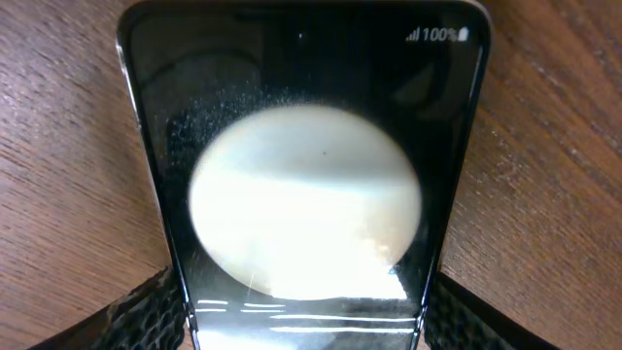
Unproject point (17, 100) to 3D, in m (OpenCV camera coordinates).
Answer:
(-0.066, -0.017, 0.070)

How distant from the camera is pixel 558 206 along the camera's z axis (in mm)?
80

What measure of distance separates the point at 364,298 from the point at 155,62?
0.077 metres

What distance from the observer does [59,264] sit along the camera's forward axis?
91 mm

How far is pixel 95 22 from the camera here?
0.207 feet

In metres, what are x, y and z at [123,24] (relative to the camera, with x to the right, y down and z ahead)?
(-0.037, -0.030, 0.062)

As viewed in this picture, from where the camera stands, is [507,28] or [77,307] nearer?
[507,28]

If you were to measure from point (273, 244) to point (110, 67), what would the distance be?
0.176 ft

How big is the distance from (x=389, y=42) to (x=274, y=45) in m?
0.023

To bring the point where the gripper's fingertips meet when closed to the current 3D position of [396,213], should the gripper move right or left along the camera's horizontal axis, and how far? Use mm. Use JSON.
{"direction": "right", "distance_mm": 22}

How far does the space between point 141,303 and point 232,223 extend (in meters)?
0.027

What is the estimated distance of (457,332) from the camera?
0.078 meters

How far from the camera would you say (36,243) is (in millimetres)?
88

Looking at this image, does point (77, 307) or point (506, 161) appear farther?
point (77, 307)

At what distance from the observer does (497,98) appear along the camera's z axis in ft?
0.225

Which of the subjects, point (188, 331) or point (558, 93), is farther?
point (188, 331)

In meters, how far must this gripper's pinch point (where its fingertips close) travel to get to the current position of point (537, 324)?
0.074

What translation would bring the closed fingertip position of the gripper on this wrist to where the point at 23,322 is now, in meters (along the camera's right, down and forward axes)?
(-0.092, 0.014, 0.006)

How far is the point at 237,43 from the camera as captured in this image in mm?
63

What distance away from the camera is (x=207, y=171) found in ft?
0.234

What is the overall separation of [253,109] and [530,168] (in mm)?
67

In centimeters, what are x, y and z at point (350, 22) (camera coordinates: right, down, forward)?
(0.8, -3.0, 6.2)

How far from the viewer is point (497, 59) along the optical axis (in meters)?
0.065
